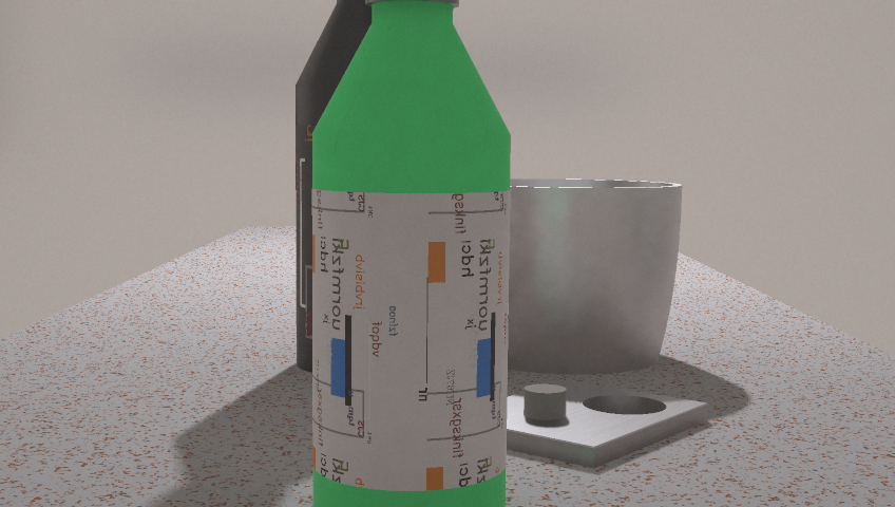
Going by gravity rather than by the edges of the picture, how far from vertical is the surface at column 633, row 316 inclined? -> about 8 degrees
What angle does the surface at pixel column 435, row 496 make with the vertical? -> about 0 degrees
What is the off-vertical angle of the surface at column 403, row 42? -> about 29 degrees
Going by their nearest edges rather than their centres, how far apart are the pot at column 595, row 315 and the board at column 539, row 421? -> about 4.9 cm
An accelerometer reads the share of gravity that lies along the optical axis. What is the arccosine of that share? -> about 84 degrees
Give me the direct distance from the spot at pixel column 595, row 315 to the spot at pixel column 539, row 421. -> about 13.6 cm
